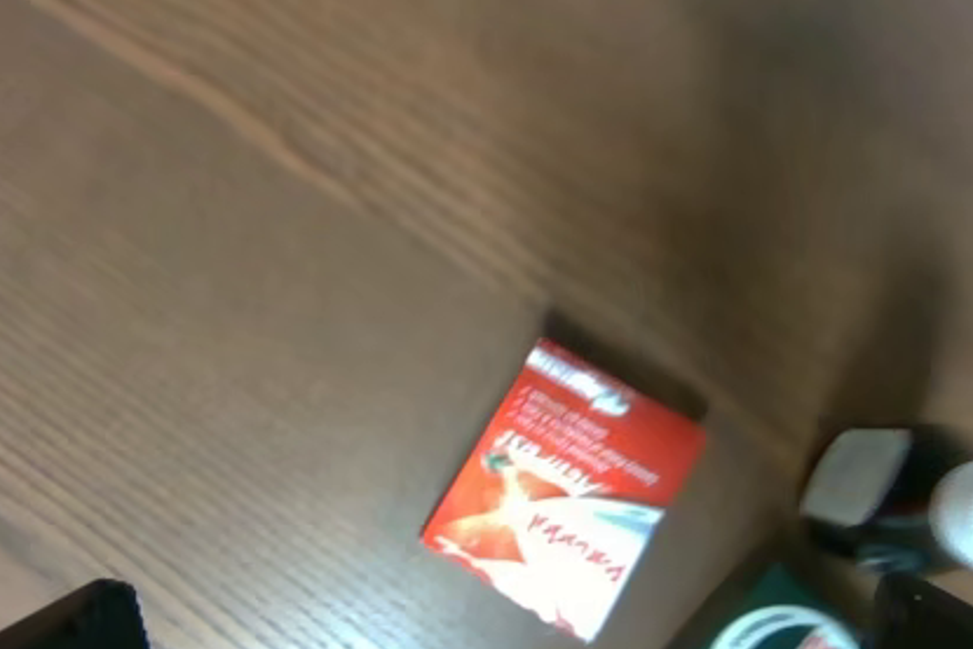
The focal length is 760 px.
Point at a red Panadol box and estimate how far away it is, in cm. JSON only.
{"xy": [582, 460], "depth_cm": 27.3}
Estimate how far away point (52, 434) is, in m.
0.311
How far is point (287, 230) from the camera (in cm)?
31.6
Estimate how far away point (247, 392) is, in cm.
31.0
